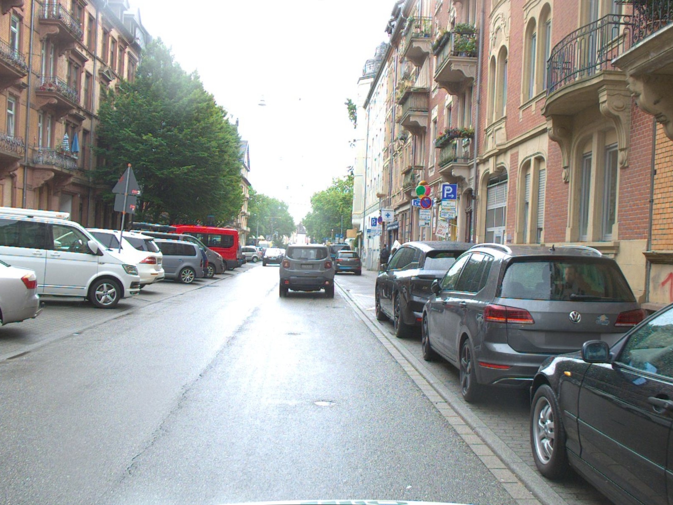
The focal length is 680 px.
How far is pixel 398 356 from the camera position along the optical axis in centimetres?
994

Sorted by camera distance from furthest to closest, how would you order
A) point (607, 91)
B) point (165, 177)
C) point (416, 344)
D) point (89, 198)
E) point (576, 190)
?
point (89, 198) > point (165, 177) > point (576, 190) > point (607, 91) > point (416, 344)

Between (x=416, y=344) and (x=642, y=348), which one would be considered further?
(x=416, y=344)

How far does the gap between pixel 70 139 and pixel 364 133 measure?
36.2 metres

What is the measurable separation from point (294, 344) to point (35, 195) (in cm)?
2868

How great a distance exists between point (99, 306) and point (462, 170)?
13.8 m

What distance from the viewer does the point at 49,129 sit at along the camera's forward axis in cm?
3694

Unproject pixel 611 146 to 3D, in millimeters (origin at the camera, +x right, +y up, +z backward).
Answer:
(5363, 1971, -13406)

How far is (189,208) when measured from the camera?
146ft

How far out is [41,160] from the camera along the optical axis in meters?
34.6

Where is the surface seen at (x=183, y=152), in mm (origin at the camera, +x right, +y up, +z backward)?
(-9040, 5579, -39756)

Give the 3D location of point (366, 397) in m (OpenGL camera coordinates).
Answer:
(0.30, -1.42, -7.03)

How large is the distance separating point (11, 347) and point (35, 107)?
1103 inches

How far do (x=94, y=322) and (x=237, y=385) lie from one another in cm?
655

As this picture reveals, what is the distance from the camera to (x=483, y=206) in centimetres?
2268

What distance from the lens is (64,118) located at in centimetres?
3894

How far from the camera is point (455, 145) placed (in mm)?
26732

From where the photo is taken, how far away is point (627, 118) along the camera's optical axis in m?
12.1

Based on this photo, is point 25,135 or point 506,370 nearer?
point 506,370

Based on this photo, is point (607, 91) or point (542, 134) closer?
point (607, 91)

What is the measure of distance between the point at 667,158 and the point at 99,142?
41675 millimetres

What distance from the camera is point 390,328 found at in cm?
1339

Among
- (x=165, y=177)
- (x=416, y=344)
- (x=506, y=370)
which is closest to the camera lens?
(x=506, y=370)
